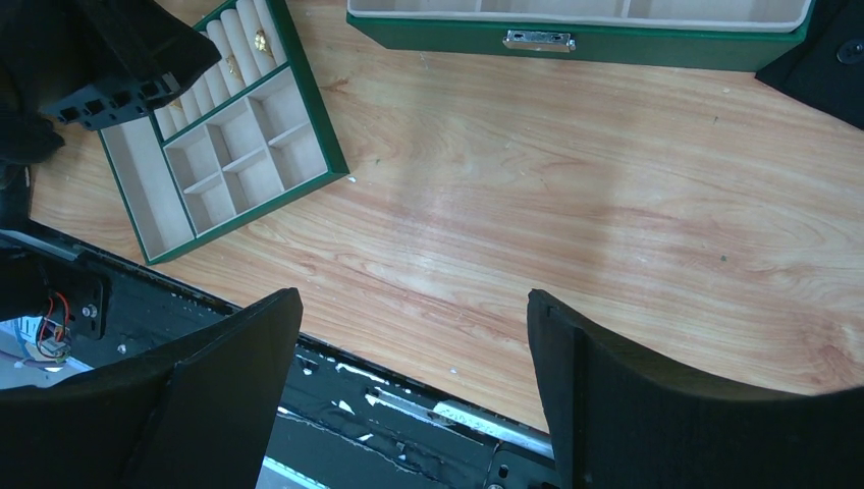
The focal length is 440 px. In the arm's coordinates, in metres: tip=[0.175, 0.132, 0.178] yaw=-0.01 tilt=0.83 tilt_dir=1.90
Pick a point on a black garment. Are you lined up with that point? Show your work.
Black garment: at (817, 73)
Spot straight below the gripper: (501, 250)
Offset right in the picture ≈ 0.168 m
Offset up in the picture ≈ 0.101 m
Picture right, in the arm's axes = (cos(yaw), sin(yaw)) = (cos(-0.01), sin(-0.01)) = (1.000, -0.010)
Picture up, in the arm's axes = (-sin(yaw), cos(yaw)) = (0.010, 1.000)
Move = offset right · picture right + offset up · picture up = 0.168 · (1.000, -0.010) + 0.101 · (0.010, 1.000) = (0.169, 0.099) m
Goal = tip + move = (0.175, 0.132) + (0.169, 0.099) = (0.344, 0.231) m
Distance to move = √(0.169² + 0.099²) = 0.196 m
Lined up (within 0.02 m)? 0.196 ≥ 0.02, so no
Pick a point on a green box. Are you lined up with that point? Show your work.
Green box: at (712, 50)
Spot straight below the gripper: (501, 250)
Offset right in the picture ≈ 0.113 m
Offset up in the picture ≈ 0.109 m
Picture right, in the arm's axes = (cos(yaw), sin(yaw)) = (cos(-0.01), sin(-0.01)) = (1.000, -0.010)
Picture up, in the arm's axes = (-sin(yaw), cos(yaw)) = (0.010, 1.000)
Move = offset right · picture right + offset up · picture up = 0.113 · (1.000, -0.010) + 0.109 · (0.010, 1.000) = (0.114, 0.108) m
Goal = tip + move = (0.175, 0.132) + (0.114, 0.108) = (0.289, 0.240) m
Distance to move = √(0.114² + 0.108²) = 0.157 m
Lined up (within 0.02 m)? 0.157 ≥ 0.02, so no
